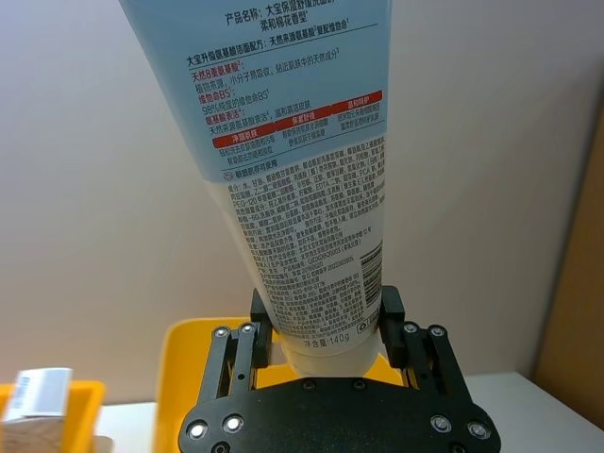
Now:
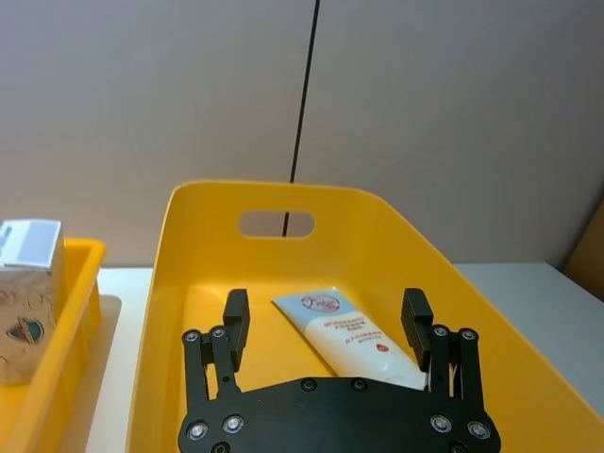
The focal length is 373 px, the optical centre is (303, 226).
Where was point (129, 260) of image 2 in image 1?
[122, 395]
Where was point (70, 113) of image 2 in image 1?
[84, 266]
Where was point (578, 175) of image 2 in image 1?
[527, 288]
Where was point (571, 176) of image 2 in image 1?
[520, 290]
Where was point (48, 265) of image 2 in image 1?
[60, 413]
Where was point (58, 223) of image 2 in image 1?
[67, 369]
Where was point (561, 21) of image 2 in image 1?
[480, 173]
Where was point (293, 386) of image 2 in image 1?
on the gripper
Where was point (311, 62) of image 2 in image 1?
hidden
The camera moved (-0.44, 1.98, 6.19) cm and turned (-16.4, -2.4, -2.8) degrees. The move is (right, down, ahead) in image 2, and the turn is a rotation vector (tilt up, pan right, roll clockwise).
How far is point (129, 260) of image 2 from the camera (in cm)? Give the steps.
In image 1: (122, 395)
Lens distortion: small
With the camera's turn undone = (122, 395) rotated by (16.4, 2.4, 2.8) degrees = (149, 269)
Disparity in x = 149 - 129 = 20 px
Pixels from centre = 149 - 303 = -154 px
Depth = (focal length * move right - pixels from centre * move ahead) / disparity = (373 * (-0.44) - (-154) * 6.19) / 20 = (-164.12 - (-953.26)) / 20 = 789.14 / 20 = 39.5 cm
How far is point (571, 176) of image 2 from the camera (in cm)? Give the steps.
In image 1: (520, 290)
Lens distortion: small
With the camera's turn undone = (520, 290) rotated by (16.4, 2.4, 2.8) degrees = (538, 194)
Disparity in x = 538 - 571 = -33 px
Pixels from centre = 538 - 303 = 235 px
Depth = (focal length * move right - pixels from centre * move ahead) / disparity = (373 * (-0.44) - 235 * 6.19) / (-33) = (-164.12 - 1454.65) / (-33) = -1618.77 / (-33) = 49.1 cm
